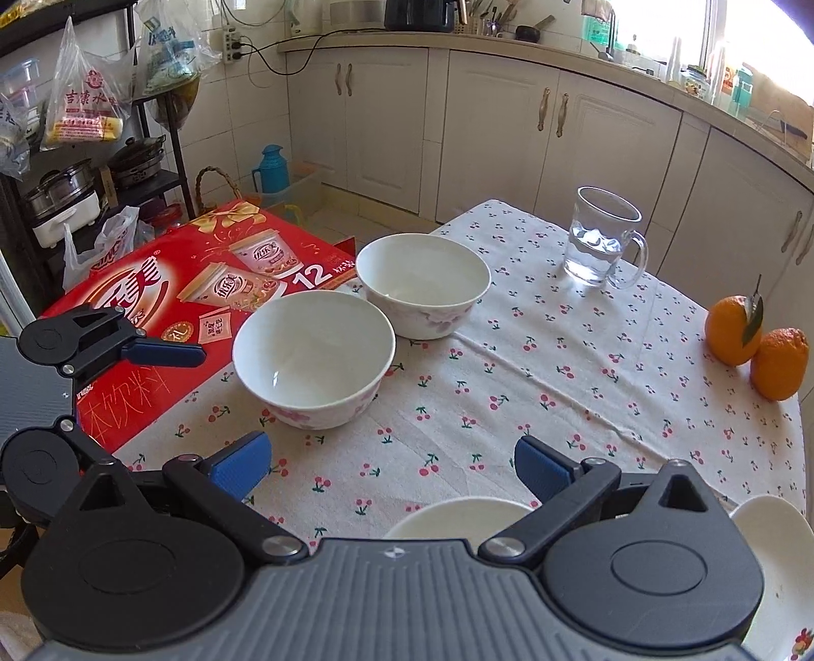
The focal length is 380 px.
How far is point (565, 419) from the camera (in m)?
0.28
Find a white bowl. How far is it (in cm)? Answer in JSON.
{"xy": [315, 354], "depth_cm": 29.2}
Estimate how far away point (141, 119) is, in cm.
100.1
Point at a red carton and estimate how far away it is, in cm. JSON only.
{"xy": [191, 285], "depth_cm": 42.1}
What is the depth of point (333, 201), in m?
1.71
